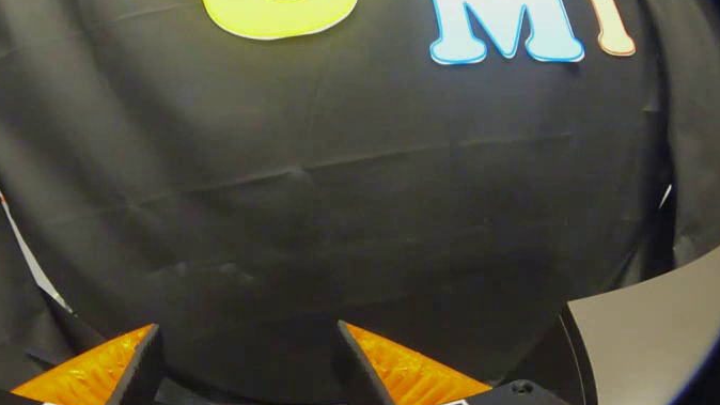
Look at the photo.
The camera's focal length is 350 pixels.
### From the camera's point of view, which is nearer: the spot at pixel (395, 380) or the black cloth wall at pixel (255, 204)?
the spot at pixel (395, 380)

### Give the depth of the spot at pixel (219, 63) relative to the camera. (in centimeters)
51.3 centimeters

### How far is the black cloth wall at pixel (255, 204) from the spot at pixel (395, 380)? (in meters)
0.542 meters

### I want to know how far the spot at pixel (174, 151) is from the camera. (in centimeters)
52.8 centimeters

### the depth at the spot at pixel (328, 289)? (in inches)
26.8 inches

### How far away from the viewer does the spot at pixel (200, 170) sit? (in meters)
0.554 meters

